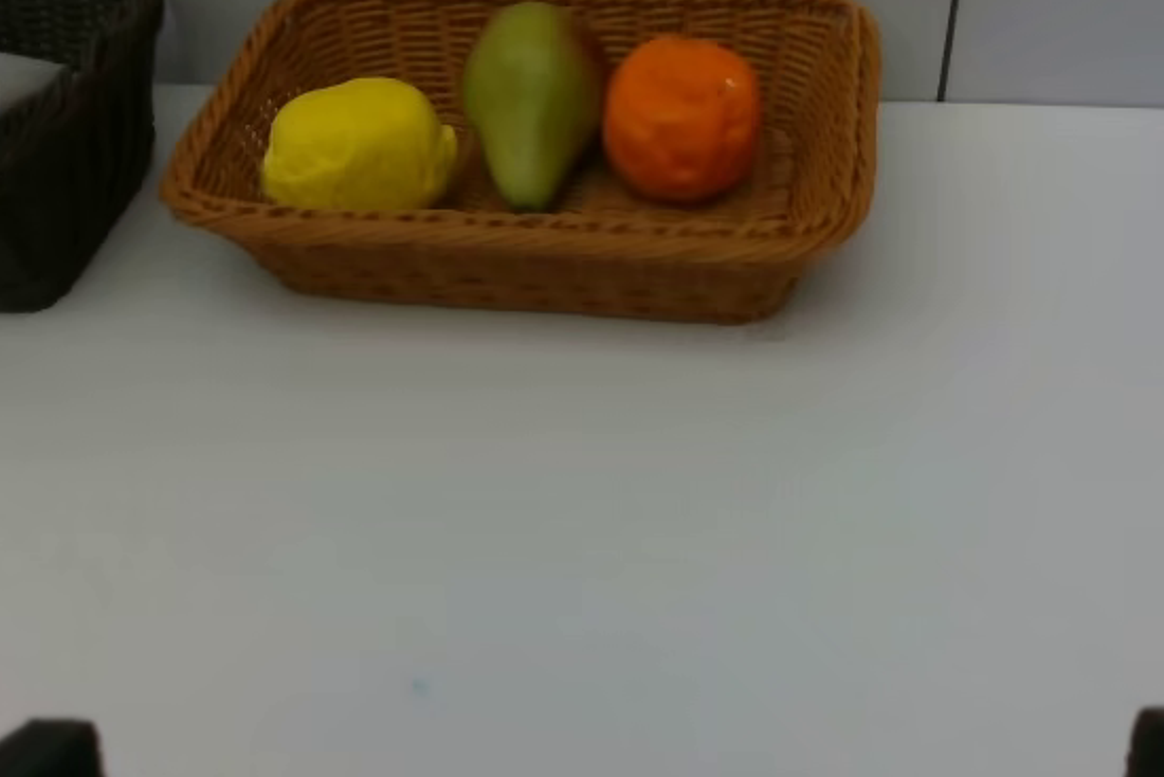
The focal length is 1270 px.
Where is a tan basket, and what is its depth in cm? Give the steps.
Position in the image: (538, 269)
Edges: (177, 144), (875, 159)
Size in the image = sqrt((875 - 177)^2 + (159 - 144)^2) = 698 px
Actual size ≈ 30.0 cm
Distance = focal length * actual size / size in the image = 1270 * 30.0 / 698 = 54.6 cm
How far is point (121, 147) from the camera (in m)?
0.62
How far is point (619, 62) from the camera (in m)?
0.63
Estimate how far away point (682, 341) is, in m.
0.56
